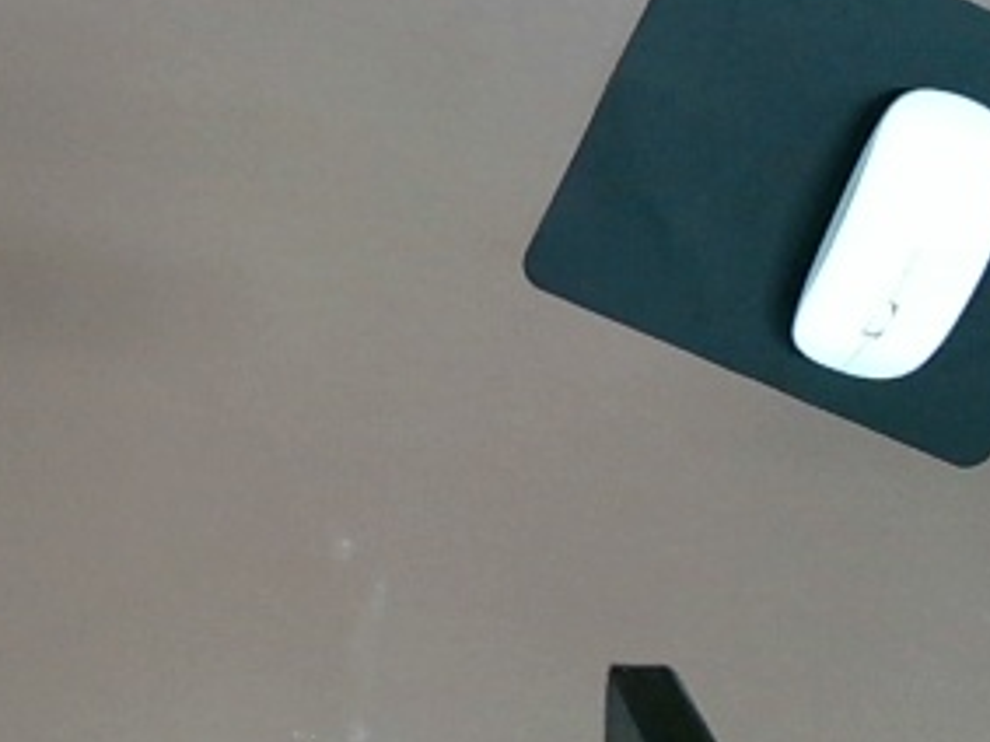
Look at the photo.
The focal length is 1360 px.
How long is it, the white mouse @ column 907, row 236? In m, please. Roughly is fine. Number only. 0.11
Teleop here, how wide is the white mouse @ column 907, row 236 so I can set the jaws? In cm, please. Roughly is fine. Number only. 6
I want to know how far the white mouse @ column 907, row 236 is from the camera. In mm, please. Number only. 493
